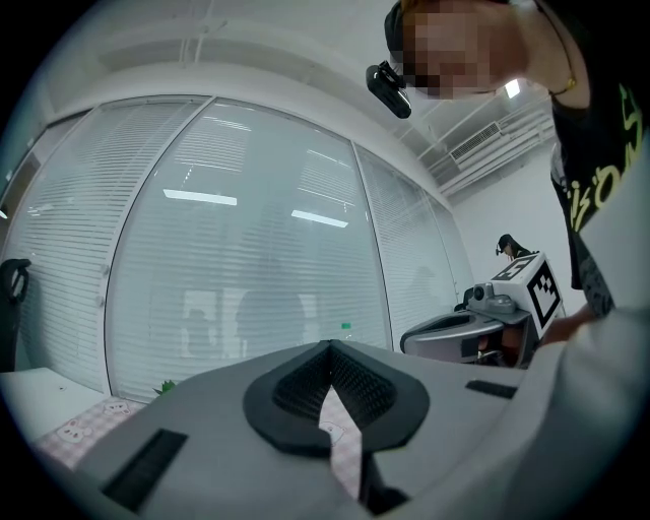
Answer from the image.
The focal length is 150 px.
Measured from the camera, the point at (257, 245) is fifty-one centimetres away.
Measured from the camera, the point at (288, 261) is fifty-five centimetres away.
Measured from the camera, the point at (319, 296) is fifty-eight centimetres away.
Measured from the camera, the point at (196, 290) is thirty-eight centimetres away.
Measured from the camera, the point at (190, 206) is forty-two centimetres away.
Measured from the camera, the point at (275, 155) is sixty-six centimetres away.
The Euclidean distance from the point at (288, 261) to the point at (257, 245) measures thirteen centimetres.
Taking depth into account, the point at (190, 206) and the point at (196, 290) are thirty centimetres apart.
